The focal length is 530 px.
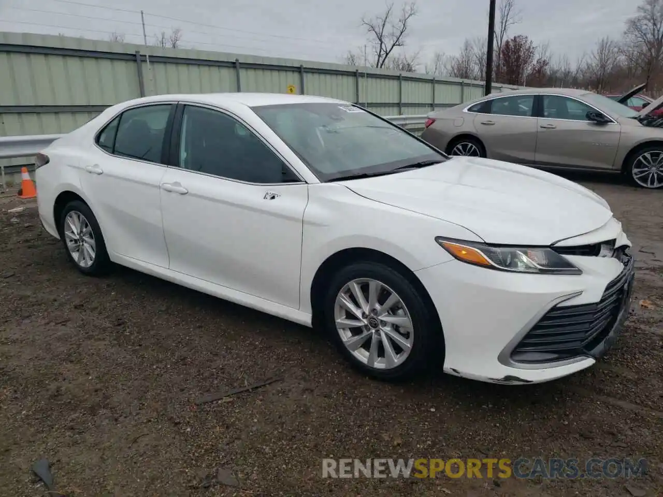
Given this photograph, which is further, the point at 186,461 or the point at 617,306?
the point at 617,306

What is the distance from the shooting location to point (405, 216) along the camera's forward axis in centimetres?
279

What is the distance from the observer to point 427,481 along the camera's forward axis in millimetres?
2297

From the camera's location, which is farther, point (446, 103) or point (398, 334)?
point (446, 103)

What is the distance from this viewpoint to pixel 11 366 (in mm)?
3301

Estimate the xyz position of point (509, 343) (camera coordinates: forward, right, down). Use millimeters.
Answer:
(2549, 850, 453)

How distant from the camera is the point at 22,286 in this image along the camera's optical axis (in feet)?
15.1

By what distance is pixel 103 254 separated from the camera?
455 centimetres

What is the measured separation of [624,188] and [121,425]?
832cm

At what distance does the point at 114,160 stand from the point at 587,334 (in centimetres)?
363

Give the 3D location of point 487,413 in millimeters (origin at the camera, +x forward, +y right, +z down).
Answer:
(2758, 802, 853)

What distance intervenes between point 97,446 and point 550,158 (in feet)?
27.5

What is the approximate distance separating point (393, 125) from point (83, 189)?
2.65 m

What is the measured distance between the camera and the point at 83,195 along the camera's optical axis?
4500mm

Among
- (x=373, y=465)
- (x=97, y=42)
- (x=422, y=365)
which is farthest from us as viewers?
(x=97, y=42)

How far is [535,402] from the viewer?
9.32 ft

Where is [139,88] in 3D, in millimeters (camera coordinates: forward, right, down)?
(11953, -4300, -3582)

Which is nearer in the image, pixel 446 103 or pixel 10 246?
pixel 10 246

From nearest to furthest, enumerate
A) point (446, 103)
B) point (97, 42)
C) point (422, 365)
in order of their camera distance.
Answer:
point (422, 365), point (97, 42), point (446, 103)

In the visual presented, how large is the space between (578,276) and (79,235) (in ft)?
13.2

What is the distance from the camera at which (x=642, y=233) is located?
19.4 feet

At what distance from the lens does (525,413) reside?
275cm

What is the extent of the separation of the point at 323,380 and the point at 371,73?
17.3 m
